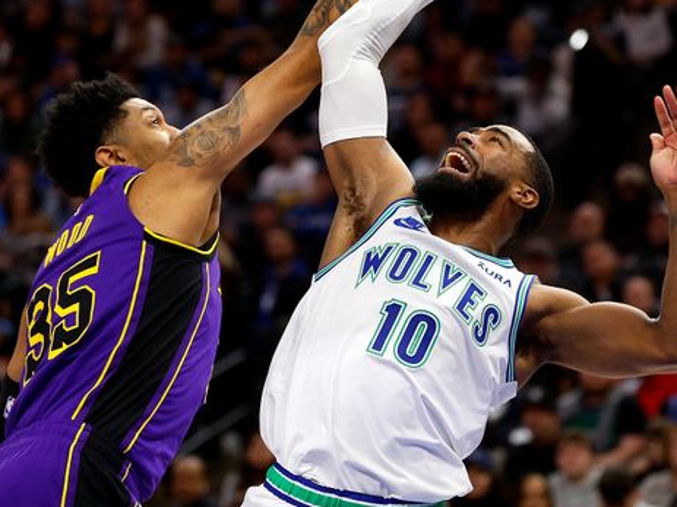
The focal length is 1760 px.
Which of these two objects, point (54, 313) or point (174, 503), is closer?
point (54, 313)

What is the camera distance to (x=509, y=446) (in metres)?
11.4

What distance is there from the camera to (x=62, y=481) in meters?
4.73

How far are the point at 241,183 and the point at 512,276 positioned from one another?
9738 millimetres

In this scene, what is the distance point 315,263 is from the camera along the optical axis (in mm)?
13497

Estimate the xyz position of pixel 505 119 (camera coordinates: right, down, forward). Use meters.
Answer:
(1.39, -1.12, 14.62)

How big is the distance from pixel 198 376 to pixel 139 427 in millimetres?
255

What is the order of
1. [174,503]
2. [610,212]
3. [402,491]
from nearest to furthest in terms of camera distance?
[402,491] → [174,503] → [610,212]

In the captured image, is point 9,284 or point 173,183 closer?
point 173,183

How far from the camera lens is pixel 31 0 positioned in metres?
18.5

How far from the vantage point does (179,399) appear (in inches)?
195

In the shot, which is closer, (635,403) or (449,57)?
(635,403)

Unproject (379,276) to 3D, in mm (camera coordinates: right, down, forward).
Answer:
(116, 66, 4967)

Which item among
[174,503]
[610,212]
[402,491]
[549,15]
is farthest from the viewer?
[549,15]

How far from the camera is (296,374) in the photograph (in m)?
4.88

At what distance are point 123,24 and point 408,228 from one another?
12.8 m

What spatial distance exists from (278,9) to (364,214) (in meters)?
12.1

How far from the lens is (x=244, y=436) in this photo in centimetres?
1298

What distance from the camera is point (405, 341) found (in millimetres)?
4830

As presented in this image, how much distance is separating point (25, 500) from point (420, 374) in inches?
43.9

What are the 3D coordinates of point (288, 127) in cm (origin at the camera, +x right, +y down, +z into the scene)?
(-44, -110, 1538)

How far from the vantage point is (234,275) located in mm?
12976

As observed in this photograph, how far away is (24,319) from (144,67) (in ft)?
38.6
